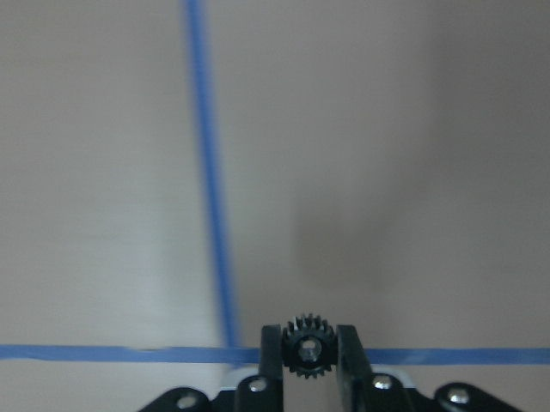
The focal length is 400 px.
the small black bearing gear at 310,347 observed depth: 5.7 in
